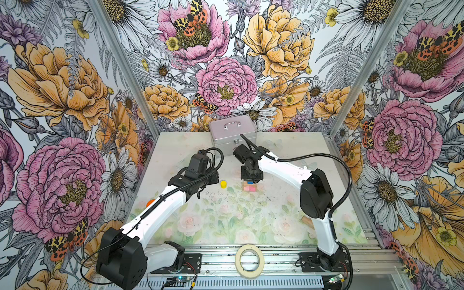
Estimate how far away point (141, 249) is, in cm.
40.7
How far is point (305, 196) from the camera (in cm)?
53.5
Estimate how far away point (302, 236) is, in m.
0.827
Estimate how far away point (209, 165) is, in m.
0.665
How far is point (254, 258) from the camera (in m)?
0.785
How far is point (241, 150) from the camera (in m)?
0.748
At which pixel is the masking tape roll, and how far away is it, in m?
(258, 271), 0.708 m
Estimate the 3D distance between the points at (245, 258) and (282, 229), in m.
0.211
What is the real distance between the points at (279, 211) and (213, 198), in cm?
33.7
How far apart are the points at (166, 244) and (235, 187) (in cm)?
43.2
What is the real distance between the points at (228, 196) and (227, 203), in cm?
3.9
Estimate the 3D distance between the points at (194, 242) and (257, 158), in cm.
48.2
